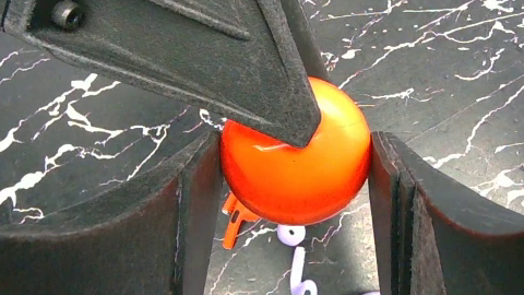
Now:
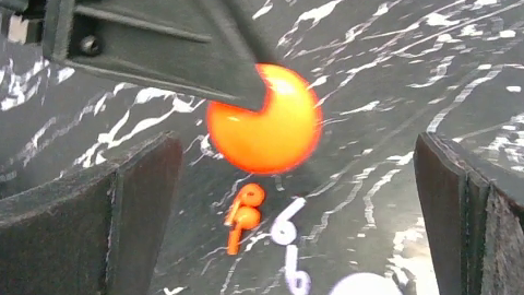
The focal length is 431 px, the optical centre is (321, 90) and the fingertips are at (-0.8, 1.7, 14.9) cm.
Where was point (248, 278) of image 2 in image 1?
[244, 278]
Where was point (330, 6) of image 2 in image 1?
out of view
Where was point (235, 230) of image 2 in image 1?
[235, 221]
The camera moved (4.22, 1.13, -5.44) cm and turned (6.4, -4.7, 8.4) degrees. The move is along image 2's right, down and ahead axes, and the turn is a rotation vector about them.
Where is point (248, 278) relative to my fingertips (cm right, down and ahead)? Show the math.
Match in image 1: (244, 278)
Lens distortion: small
With the camera's turn undone = (244, 278) rotated by (-6.4, 4.7, -8.4) degrees = (310, 344)
Parallax in y = 344 − 278 = 66 px
Pixels from centre = 344 − 90 = 254 px
Depth = (focal length × move down − pixels from centre × move ahead) / parallax = (431 × 1.13 − 254 × (-5.44)) / 66 = (487.03 − (-1381.76)) / 66 = 1868.79 / 66 = 28.3 cm
Right of the camera = (x − centre x) × depth / focal length = (248 − 321) × 28.3 / 431 = -4.8 cm
Down from the camera = (y − centre y) × depth / focal length = (278 − 90) × 28.3 / 431 = 12.3 cm
Offset = (right, down, depth) − fingertips = (-4.8, 12.3, 28.3) − (-0.8, 1.7, 14.9) = (-4.0, 10.6, 13.4) cm
Between the fingers? no
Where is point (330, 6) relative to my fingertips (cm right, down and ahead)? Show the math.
Match in image 1: out of view, so can't triangulate
Depth by eye ≈ 37.7 cm
Right of the camera = (x − centre x) × depth / focal length = (330 − 321) × 37.7 / 431 = 0.8 cm
Down from the camera = (y − centre y) × depth / focal length = (6 − 90) × 37.7 / 431 = -7.3 cm
Offset = (right, down, depth) − fingertips = (0.8, -7.3, 37.7) − (-0.8, 1.7, 14.9) = (1.6, -9.0, 22.8) cm
Between the fingers? no
